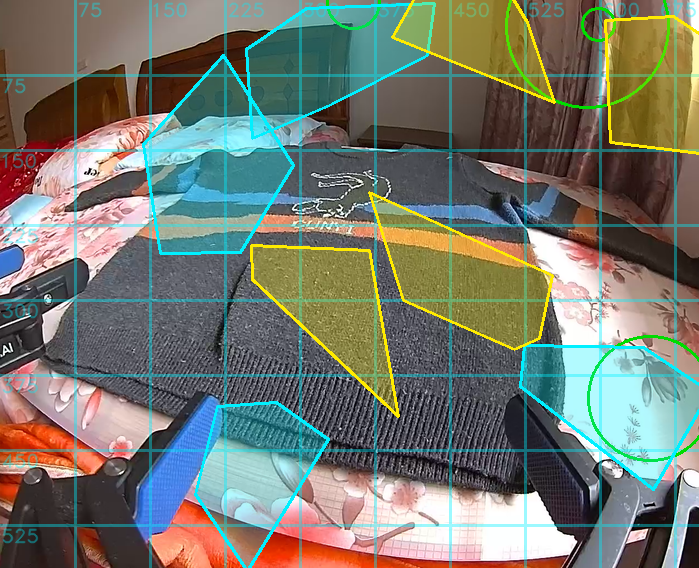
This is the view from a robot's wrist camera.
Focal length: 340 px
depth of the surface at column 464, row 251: 27 centimetres
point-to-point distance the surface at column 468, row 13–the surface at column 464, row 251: 175 centimetres
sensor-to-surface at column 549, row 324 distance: 20 centimetres
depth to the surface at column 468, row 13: 124 centimetres
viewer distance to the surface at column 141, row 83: 165 centimetres
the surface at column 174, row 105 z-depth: 171 centimetres
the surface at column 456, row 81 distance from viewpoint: 148 centimetres
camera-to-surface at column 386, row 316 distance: 22 centimetres
